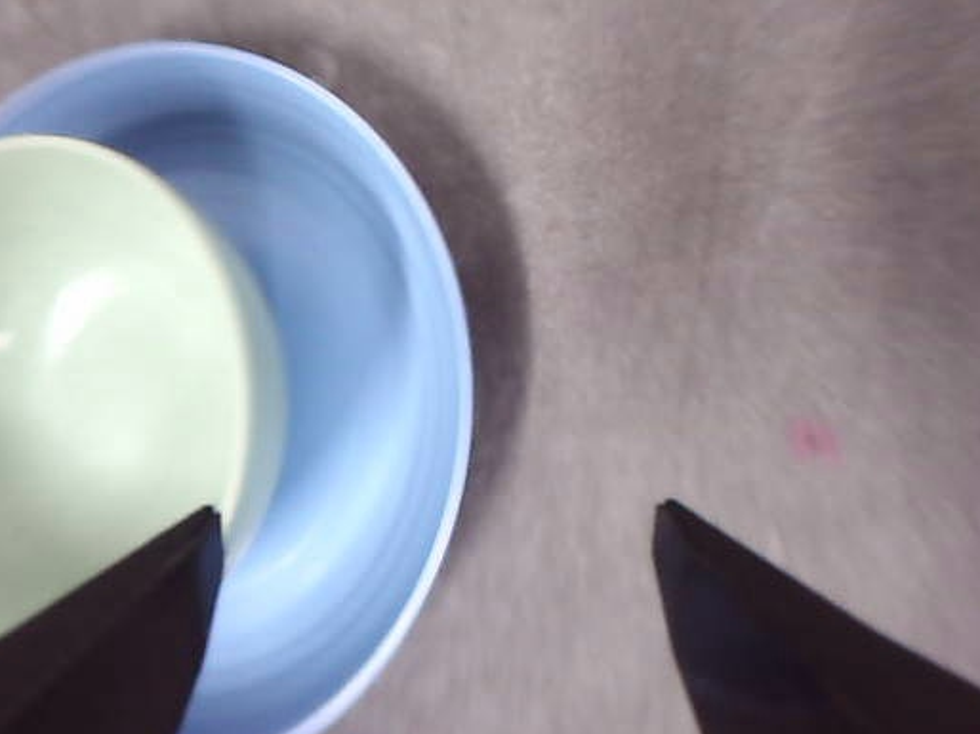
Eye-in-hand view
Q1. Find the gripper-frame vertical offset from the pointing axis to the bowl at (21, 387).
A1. 45 millimetres down

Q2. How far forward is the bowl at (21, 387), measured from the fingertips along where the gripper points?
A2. 143 millimetres

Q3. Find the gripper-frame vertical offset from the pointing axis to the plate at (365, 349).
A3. 21 millimetres down

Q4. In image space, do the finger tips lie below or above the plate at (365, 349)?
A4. below

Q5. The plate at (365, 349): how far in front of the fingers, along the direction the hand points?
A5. 117 millimetres

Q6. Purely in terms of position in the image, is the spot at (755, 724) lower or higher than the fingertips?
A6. lower

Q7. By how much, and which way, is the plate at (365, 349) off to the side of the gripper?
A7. 20 millimetres left

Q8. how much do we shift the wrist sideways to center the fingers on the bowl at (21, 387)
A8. 131 millimetres left

